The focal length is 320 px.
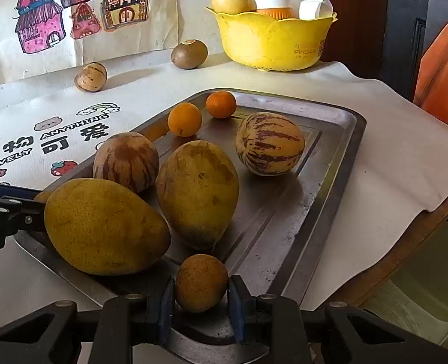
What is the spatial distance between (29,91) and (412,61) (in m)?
0.764

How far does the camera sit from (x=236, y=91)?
0.385 metres

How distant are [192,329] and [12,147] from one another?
1.019 ft

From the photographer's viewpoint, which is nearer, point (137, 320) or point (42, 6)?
point (137, 320)

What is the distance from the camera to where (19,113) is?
0.395 meters

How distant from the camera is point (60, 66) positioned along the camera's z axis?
17.10 inches

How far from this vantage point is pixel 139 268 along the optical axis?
0.529ft

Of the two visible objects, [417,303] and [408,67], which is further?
[408,67]

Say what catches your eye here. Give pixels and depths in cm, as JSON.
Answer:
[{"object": "metal tray", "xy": [335, 177], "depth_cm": 22.8}, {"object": "pale bin", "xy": [433, 297], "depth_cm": 44.0}, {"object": "yellow bowl", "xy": [275, 40], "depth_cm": 43.3}]

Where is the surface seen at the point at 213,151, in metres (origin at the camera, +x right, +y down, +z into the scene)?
(-0.006, -0.018, 0.193)

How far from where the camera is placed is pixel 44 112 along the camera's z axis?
39.0 cm

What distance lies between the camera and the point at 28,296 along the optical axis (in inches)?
6.29

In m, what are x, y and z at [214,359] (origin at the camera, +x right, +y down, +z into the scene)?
(-0.003, 0.076, 0.124)

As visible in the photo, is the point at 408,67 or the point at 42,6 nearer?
the point at 42,6

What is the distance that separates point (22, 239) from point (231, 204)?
14.0 cm

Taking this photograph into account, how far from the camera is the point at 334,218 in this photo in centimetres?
19.3

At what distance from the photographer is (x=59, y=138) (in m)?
0.326

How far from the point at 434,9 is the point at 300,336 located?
72.9 centimetres
